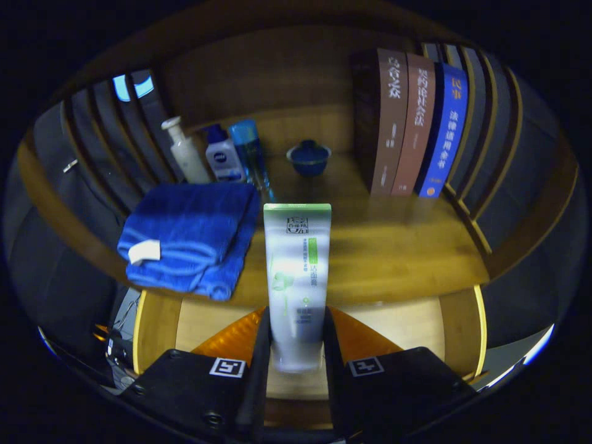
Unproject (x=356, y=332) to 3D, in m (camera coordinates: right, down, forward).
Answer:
(0.033, 0.069, 0.091)

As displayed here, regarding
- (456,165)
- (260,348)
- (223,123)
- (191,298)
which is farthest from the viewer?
(223,123)

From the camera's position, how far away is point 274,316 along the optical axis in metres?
0.110

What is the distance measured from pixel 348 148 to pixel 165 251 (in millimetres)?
366

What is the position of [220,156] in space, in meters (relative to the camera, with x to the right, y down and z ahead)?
(-0.117, -0.118, 0.285)

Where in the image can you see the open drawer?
(456, 327)

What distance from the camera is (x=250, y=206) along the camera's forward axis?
0.275 meters

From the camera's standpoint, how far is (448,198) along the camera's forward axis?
9.77 inches

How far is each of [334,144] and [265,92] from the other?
177 mm

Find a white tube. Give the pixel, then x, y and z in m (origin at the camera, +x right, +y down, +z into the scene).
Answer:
[296, 271], at (0.000, 0.031, 0.108)

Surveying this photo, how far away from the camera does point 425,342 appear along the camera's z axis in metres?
0.209

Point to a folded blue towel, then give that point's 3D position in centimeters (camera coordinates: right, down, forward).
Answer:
(189, 237), at (-10.8, 1.7, 18.3)

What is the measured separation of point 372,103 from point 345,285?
0.778 feet

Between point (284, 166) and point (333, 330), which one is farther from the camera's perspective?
point (284, 166)

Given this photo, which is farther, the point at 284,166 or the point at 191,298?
the point at 284,166

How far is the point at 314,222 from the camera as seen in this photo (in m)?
0.103

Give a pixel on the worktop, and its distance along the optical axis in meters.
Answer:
(393,253), 0.206 meters

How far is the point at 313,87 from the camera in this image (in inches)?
10.80

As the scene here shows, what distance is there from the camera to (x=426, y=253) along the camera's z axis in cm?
19.7

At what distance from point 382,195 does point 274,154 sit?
0.786 ft

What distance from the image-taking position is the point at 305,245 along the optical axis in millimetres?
106
